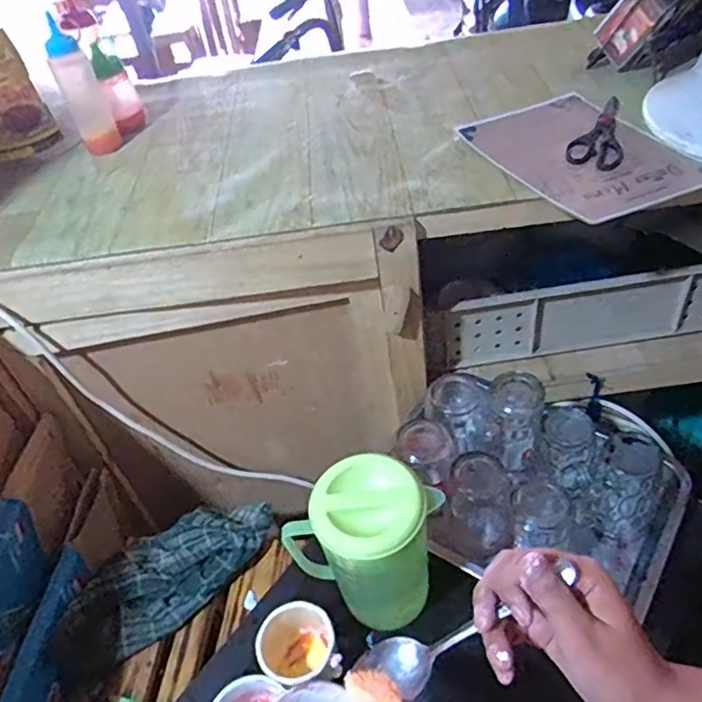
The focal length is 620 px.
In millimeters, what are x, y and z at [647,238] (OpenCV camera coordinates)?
(498, -190, 1016)

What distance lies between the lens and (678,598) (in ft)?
4.736

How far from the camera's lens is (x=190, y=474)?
106.9 cm

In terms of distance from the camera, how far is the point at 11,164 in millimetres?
950

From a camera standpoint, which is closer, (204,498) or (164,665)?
(164,665)

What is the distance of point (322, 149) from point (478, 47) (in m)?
0.393

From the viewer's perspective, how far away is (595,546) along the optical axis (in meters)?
0.743

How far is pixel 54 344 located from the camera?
0.841 metres

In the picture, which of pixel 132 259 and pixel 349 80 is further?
pixel 349 80

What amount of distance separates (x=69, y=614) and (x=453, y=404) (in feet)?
1.900

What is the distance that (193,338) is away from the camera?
35.13 inches

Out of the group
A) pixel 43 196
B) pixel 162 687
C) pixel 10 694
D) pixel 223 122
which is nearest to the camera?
pixel 10 694

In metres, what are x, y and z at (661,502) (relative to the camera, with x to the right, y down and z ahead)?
(0.368, 0.180, 0.723)

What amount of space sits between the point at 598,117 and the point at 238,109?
1.886 ft

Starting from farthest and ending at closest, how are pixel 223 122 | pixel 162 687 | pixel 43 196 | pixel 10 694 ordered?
pixel 223 122, pixel 43 196, pixel 162 687, pixel 10 694

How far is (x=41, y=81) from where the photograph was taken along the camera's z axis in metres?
0.907

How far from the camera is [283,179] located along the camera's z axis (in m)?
0.838

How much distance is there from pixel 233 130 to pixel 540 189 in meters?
0.503

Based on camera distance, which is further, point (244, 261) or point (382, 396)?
point (382, 396)

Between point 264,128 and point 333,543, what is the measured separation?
662 mm

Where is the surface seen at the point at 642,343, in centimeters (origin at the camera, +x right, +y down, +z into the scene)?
(47.0, -1.2, 98.1)

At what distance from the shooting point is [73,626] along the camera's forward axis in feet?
2.760

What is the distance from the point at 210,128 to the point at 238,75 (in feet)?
0.739
